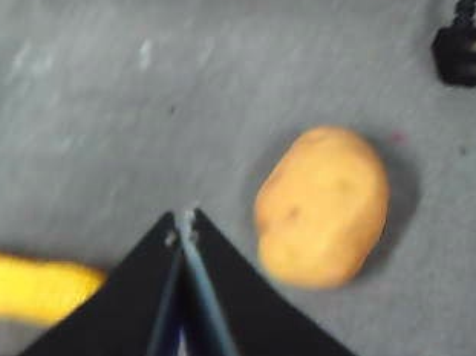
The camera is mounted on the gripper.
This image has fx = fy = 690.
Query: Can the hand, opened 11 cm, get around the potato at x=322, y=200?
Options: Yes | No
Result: Yes
